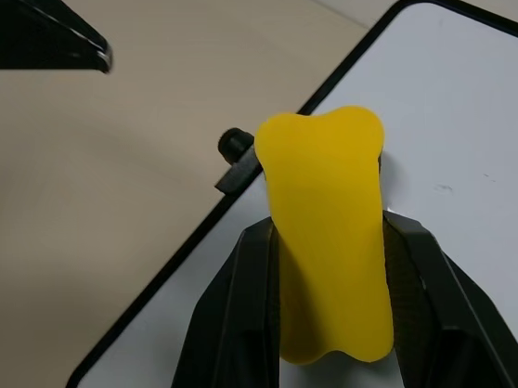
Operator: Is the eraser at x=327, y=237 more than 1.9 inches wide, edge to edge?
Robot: No.
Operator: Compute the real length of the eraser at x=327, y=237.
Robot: 2.4 inches.
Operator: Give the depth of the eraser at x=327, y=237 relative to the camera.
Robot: 3.6 inches.
